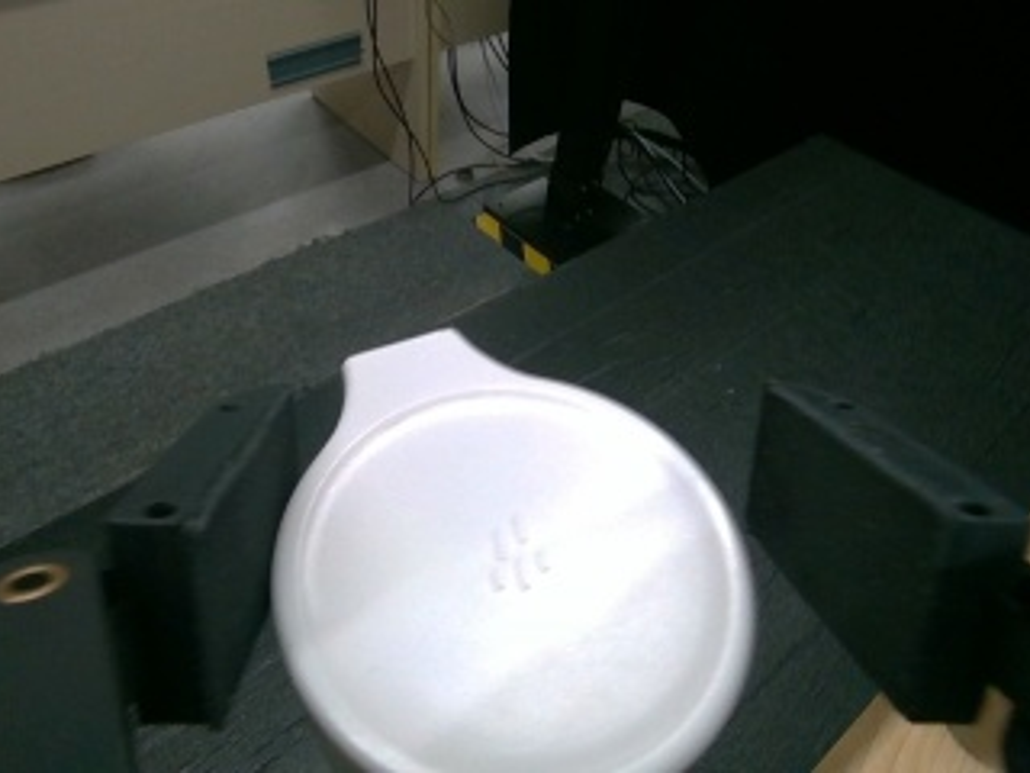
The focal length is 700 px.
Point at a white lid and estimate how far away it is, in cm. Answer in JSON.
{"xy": [513, 597], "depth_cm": 7.8}
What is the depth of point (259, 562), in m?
0.083
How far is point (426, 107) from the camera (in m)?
1.737
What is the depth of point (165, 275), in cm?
166.5
